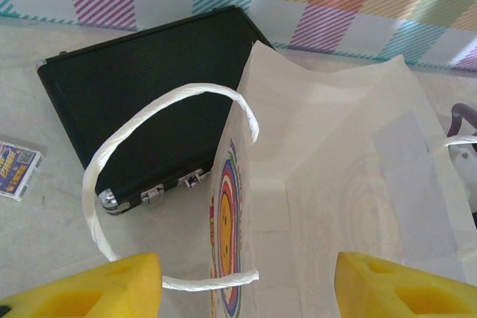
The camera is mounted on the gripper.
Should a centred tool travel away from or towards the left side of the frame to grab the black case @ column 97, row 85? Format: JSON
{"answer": "towards"}
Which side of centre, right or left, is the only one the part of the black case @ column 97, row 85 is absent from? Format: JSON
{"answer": "right"}
